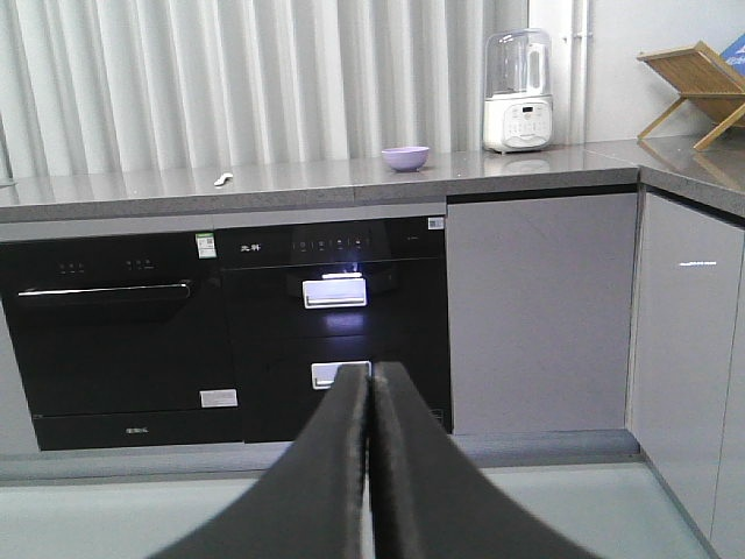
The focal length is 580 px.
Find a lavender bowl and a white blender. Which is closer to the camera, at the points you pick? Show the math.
Lavender bowl: pixel (406, 157), depth ≈ 152.5 cm
White blender: pixel (518, 94), depth ≈ 177.6 cm
Comparison: 152.5 < 177.6
Closer to the camera: lavender bowl
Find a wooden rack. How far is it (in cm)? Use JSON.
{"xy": [699, 82], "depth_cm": 165.6}
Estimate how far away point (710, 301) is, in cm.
111.4
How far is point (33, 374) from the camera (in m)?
1.575
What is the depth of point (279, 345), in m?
1.537
